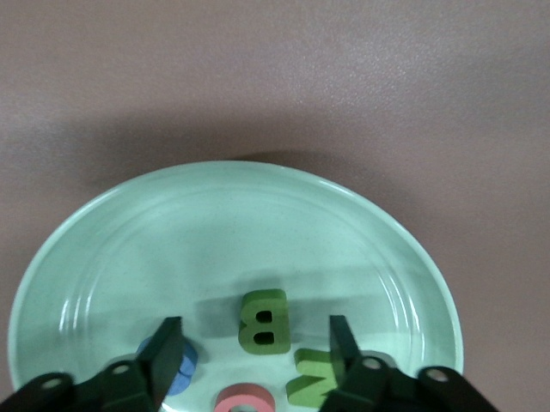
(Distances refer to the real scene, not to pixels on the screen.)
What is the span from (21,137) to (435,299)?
7.53 inches

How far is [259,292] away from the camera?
0.16 metres

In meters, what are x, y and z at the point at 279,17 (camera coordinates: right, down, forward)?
(0.001, -0.075, 0.130)

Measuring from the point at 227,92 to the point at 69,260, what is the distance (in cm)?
9.8

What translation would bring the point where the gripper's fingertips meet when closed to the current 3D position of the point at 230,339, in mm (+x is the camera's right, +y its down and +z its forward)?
(-12, 7, 3)

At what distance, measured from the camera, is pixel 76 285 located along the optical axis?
14.9 cm

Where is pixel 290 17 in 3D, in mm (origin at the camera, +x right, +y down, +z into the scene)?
(5, -75, 130)

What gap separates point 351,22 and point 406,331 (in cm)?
13.9

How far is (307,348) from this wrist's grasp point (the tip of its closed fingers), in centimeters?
2.9

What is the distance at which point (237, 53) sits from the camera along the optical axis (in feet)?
0.44

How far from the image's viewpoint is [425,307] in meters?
0.14

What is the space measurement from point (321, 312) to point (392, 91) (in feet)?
0.34

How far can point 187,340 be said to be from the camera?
0.17 meters

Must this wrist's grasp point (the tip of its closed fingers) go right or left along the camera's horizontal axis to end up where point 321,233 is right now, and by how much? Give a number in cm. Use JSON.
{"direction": "right", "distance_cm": 3.1}

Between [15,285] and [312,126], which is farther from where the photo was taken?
[15,285]

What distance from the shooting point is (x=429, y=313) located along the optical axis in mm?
145

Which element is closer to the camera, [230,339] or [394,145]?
[394,145]

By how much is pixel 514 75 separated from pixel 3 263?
0.25 metres

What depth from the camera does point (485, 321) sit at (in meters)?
0.17

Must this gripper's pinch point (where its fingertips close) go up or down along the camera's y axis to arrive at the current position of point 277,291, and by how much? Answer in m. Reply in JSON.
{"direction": "up", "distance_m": 0.020}

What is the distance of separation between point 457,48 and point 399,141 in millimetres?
42

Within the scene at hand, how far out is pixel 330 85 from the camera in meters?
0.14

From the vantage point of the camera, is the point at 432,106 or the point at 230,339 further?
the point at 230,339

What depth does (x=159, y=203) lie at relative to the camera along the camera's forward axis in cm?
14.1

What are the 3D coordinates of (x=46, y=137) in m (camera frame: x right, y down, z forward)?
(-0.101, -0.031, 0.144)
